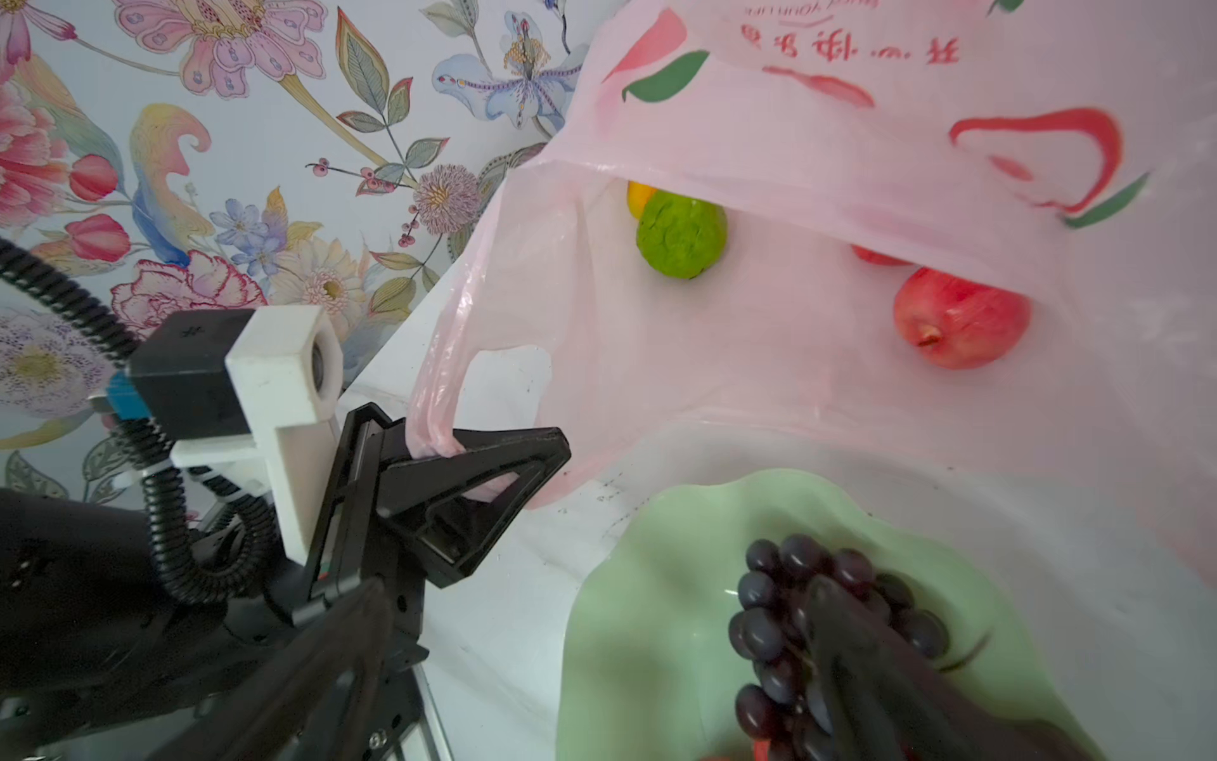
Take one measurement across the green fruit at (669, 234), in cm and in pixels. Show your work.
Physical span ≈ 7.1 cm
Edge pixels: (638, 226), (724, 248)
Span in the image = √((724 − 638)² + (248 − 226)²) = 89 px
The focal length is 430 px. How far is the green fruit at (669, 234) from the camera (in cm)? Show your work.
Distance = focal length × physical span / span in the image = 430 × 7.1 / 89 = 34.3 cm
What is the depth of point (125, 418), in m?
0.136
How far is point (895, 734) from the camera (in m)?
0.076
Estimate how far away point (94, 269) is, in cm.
40.1
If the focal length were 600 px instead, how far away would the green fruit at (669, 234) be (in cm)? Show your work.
Distance = focal length × physical span / span in the image = 600 × 7.1 / 89 = 47.9 cm
